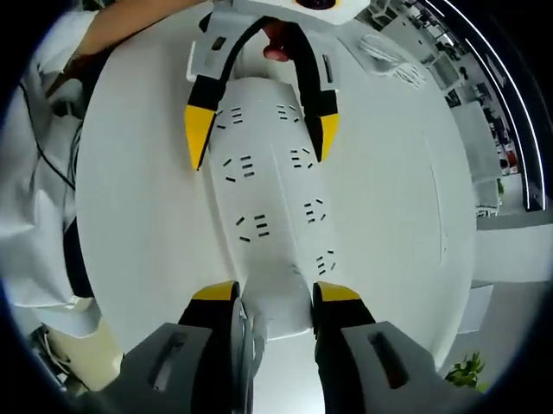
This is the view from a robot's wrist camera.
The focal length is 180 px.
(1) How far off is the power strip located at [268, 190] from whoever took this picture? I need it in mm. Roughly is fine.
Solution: about 135 millimeters
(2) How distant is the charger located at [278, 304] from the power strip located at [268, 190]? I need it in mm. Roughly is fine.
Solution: about 80 millimeters
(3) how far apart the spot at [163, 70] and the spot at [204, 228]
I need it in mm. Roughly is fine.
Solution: about 195 millimeters
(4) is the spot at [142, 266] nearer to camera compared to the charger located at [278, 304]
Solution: no
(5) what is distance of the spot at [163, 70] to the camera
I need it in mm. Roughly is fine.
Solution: about 140 millimeters
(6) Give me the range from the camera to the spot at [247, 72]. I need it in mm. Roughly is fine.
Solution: about 171 millimeters
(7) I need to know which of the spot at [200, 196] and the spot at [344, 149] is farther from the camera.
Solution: the spot at [344, 149]
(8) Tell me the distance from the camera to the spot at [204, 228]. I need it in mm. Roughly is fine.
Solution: about 146 millimeters
